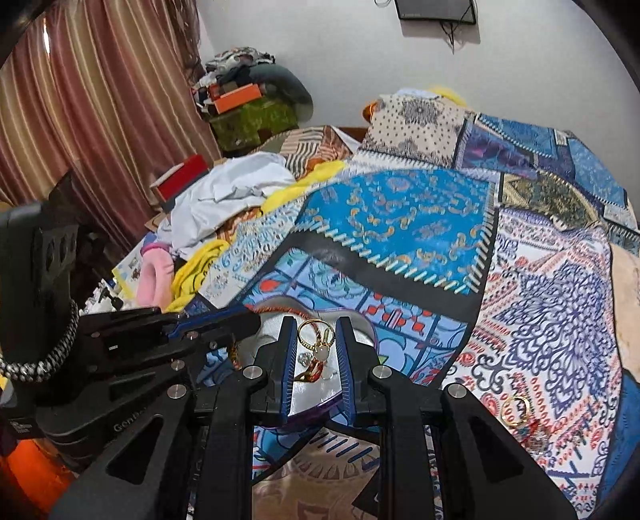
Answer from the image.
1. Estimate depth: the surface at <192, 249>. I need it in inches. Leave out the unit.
23.0
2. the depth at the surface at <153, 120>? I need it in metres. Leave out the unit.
1.205
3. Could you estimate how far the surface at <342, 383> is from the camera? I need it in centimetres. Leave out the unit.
8.1
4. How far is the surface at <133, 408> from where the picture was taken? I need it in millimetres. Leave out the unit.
64
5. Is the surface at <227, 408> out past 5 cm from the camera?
Yes
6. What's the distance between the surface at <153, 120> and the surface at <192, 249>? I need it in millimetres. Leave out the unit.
1360
